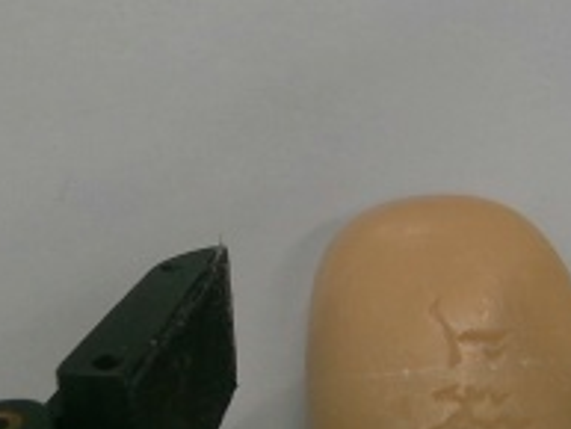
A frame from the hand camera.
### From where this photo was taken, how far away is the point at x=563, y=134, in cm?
16.6 cm

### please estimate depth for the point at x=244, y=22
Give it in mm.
199 mm

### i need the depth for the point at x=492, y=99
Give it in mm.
175 mm

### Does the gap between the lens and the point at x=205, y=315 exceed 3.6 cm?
yes

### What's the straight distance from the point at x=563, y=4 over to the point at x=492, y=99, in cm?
4.7 cm

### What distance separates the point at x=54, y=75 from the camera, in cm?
19.4 cm

